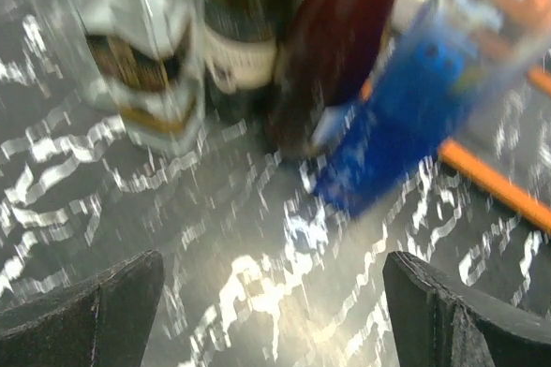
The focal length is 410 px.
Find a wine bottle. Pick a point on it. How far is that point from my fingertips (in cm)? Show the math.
Where the fingertips would meet: at (274, 260), depth ≈ 14.9 cm
Wine bottle: at (329, 49), depth ≈ 27.6 cm
Forward = object depth - fingertip depth = 27.6 - 14.9 = 12.7 cm
Right of the fingertips ≈ 3.1 cm
Down from the fingertips ≈ -12.9 cm
Straight-line distance = √(forward² + right² + down²) = √(12.7² + 3.1² + (-12.9)²) = 18.4 cm
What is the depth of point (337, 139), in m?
0.38
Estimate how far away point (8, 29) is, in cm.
40.5
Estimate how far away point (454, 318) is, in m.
0.09
